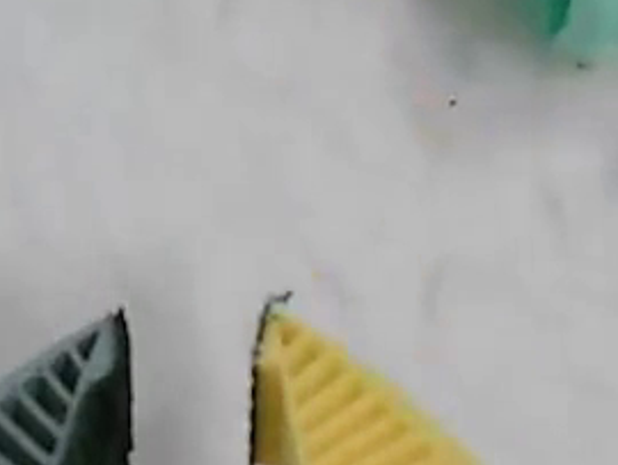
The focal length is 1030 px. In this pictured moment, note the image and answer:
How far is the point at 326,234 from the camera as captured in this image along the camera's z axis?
0.510ft

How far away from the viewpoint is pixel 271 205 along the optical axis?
15.6cm

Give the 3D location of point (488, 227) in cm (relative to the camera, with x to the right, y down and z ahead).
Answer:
(2.6, -0.1, 15.6)

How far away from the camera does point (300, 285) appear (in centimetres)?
15.4

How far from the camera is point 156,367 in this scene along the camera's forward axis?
0.15 meters

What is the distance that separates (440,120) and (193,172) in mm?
38

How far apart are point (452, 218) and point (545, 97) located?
0.077 ft

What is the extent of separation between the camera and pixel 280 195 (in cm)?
15.6

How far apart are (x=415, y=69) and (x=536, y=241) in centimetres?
3.1

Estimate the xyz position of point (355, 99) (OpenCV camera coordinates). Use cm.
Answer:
(0.7, -2.0, 15.8)

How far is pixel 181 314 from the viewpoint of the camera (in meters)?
0.15

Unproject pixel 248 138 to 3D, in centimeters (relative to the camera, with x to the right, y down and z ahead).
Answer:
(-0.9, -1.4, 15.7)

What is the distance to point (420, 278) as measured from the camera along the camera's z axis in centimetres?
15.5

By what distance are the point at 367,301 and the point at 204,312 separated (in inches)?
0.95

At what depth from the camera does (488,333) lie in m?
0.15

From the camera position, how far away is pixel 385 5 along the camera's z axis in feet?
0.53

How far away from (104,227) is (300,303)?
0.104 ft
